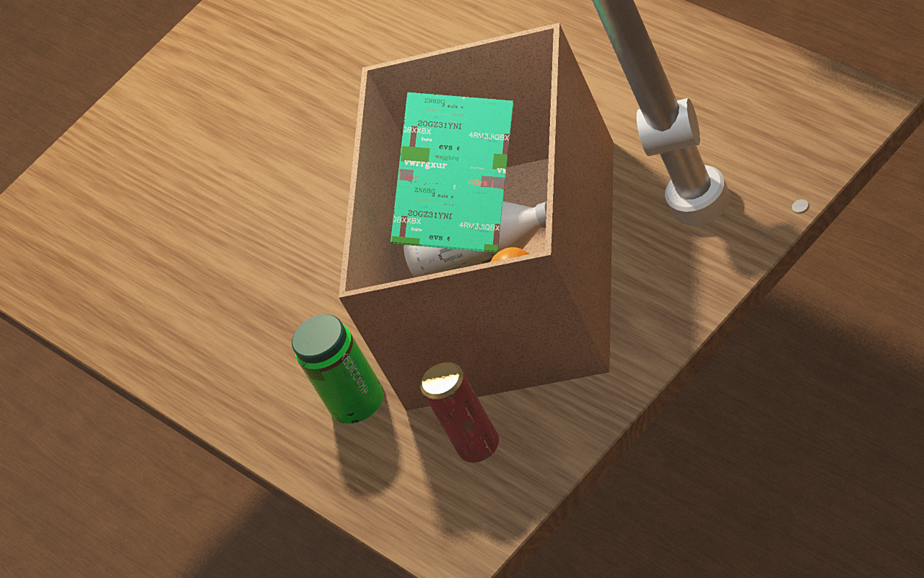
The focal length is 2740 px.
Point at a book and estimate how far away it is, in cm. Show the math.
Pixel: (452, 172)
Endpoints: (444, 248), (459, 97)
Apparent size = sqrt((459 - 444)^2 + (248 - 97)^2) = 152 px
Actual size: about 18.9 cm
Distance = focal length * actual size / apparent size = 2740 * 18.9 / 152 = 340.7 cm
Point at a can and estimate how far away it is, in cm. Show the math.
Pixel: (460, 412)
Endpoints: (440, 423), (480, 401)
Apparent size = sqrt((480 - 440)^2 + (423 - 401)^2) = 46 px
Actual size: about 5.3 cm
Distance = focal length * actual size / apparent size = 2740 * 5.3 / 46 = 315.7 cm
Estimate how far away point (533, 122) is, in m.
3.484
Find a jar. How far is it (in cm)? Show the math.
Pixel: (337, 368)
Endpoints: (307, 319), (366, 417)
Apparent size = sqrt((366 - 307)^2 + (417 - 319)^2) = 114 px
Actual size: about 14.5 cm
Distance = focal length * actual size / apparent size = 2740 * 14.5 / 114 = 348.5 cm
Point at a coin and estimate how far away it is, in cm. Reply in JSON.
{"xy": [800, 206], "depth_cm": 332.8}
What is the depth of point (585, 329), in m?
3.209
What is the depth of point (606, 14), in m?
3.120
